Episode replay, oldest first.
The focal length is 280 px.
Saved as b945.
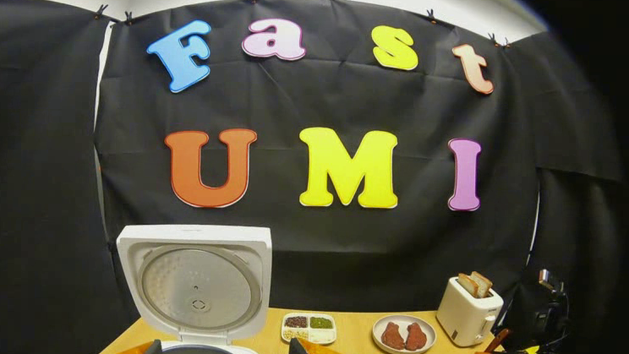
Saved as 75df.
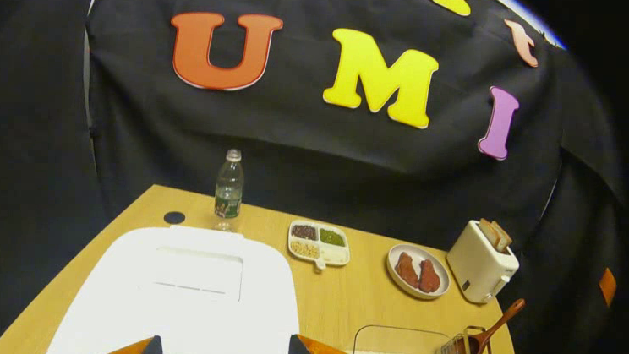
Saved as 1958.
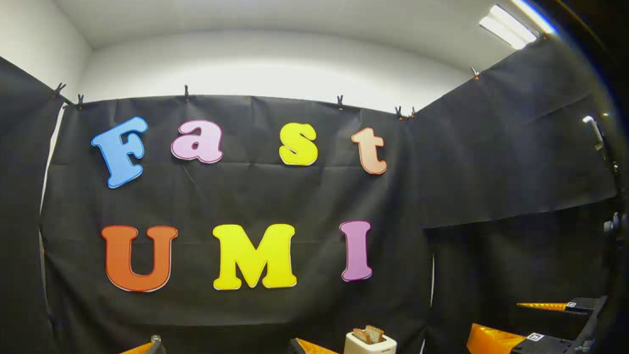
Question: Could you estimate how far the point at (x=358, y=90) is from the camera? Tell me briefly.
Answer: Roughly 179.1cm from the viewpoint.

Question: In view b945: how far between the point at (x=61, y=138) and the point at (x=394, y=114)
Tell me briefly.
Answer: ~115.1cm

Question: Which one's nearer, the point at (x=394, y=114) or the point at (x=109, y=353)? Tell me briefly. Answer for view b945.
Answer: Should be the point at (x=109, y=353).

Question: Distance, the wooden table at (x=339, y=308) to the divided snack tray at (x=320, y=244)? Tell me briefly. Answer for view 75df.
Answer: About 20.1cm apart.

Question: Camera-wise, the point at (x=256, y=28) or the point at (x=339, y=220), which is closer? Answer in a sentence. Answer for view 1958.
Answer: That's the point at (x=339, y=220).

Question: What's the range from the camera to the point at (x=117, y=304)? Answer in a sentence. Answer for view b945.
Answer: I'd estimate 73.7cm.

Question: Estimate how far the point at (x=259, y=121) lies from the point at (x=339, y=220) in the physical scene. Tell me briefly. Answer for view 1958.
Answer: Around 63.0cm, point to point.

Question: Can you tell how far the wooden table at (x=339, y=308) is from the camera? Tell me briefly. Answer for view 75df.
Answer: Close to 46.0cm.

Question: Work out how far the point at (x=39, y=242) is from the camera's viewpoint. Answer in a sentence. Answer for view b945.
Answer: The depth is 47.9cm.

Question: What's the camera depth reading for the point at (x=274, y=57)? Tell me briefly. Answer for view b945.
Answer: 88.7cm, roughly.

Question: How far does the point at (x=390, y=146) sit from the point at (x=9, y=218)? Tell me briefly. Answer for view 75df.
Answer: About 115.7cm, straight-line.

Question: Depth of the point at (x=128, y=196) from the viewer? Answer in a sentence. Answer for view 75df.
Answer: I'd say 77.1cm.

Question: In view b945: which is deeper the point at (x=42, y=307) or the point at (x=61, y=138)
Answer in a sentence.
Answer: The point at (x=61, y=138) is deeper.

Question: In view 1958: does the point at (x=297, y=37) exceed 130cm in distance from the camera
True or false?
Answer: True

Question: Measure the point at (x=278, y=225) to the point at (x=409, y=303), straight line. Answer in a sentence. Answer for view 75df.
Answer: The distance is about 40.1cm.

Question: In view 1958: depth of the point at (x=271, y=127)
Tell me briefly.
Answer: 124.5cm or so.

